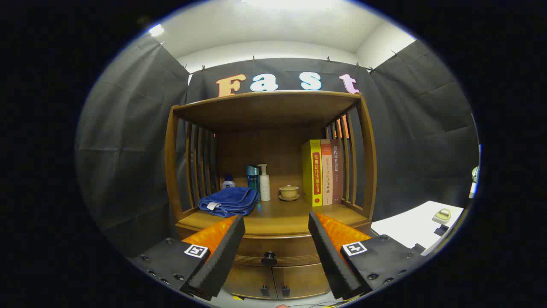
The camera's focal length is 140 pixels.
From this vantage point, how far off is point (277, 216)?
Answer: About 42.0 centimetres.
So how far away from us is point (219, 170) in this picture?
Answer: About 68.8 centimetres.
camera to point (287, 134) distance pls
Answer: About 70.8 centimetres.
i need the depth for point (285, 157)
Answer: About 69.4 centimetres.
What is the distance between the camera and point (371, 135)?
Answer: About 31.2 centimetres.
